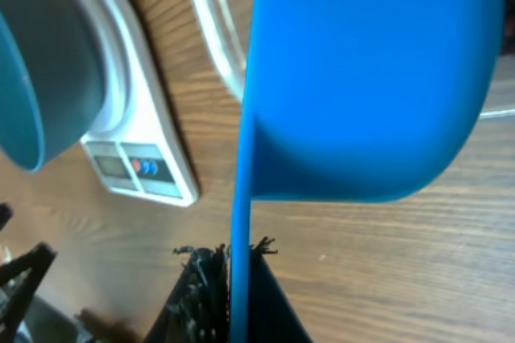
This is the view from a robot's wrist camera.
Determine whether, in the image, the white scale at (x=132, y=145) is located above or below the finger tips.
above
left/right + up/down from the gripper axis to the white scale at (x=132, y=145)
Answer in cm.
9.6 centimeters left / 11.7 centimeters down
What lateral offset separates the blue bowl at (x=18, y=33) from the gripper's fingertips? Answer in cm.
14.0 centimeters left
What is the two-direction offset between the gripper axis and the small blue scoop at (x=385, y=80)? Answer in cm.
3.4 centimeters right / 3.6 centimeters up
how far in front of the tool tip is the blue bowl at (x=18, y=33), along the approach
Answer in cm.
19.8 centimeters
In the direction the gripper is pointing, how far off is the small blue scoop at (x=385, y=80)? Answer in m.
0.024 meters
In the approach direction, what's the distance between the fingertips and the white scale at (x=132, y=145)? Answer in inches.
10.6 inches
